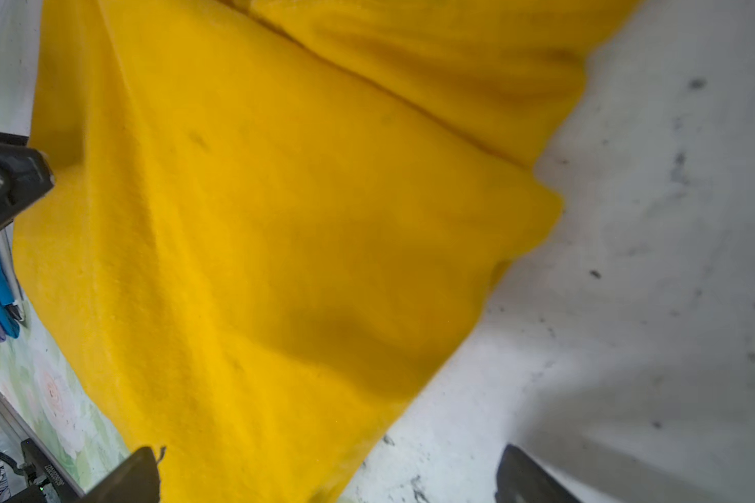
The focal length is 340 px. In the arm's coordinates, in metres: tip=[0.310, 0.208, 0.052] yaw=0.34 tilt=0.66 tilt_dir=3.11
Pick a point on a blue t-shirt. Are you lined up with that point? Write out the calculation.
Blue t-shirt: pixel (0, 288)
Where the gripper would land if lowered vertically: (370, 412)
Error right in the image ≈ -0.400 m
Error up in the image ≈ -0.025 m, after correcting for the viewing angle (in raw pixels, the point is above the landing spot)
Image right, in the arm's axes = (cos(yaw), sin(yaw)) = (cos(0.34), sin(0.34)) = (0.943, 0.333)
Image up, in the arm's axes = (-sin(yaw), cos(yaw)) = (-0.333, 0.943)
Move = error right * image right + error up * image up = -0.400 * (0.943, 0.333) + (-0.025) * (-0.333, 0.943) = (-0.369, -0.157) m
Target = tip + move = (0.310, 0.208) + (-0.369, -0.157) = (-0.059, 0.051) m
Distance to move = sqrt((-0.369)^2 + (-0.157)^2) = 0.401 m
Lined up (within 0.02 m)? 0.401 >= 0.02, so no
